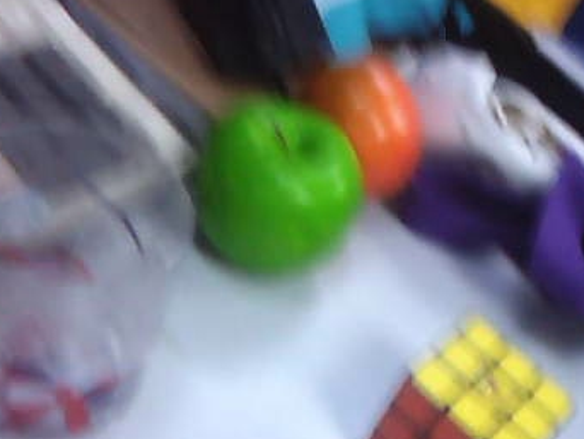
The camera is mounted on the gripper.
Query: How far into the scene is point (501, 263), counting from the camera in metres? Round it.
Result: About 0.45 metres
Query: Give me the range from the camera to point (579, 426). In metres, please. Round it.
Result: About 0.37 metres
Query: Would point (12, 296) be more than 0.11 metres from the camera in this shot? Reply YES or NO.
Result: YES
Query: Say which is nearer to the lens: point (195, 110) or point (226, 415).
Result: Point (226, 415)
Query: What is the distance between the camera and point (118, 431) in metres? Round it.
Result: About 0.30 metres
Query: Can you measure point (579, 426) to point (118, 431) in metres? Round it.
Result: About 0.22 metres
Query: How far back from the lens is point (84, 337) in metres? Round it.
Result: About 0.28 metres
